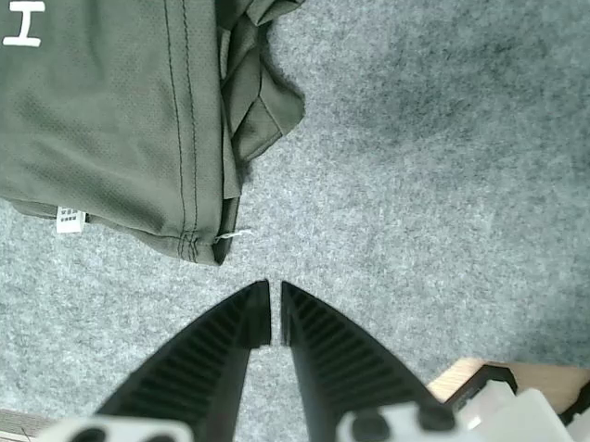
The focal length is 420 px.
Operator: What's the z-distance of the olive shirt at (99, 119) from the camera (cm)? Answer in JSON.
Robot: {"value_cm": 16.8}
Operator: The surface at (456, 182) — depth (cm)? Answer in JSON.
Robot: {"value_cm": 20.1}
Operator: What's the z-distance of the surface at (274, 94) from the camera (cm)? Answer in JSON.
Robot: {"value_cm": 18.8}
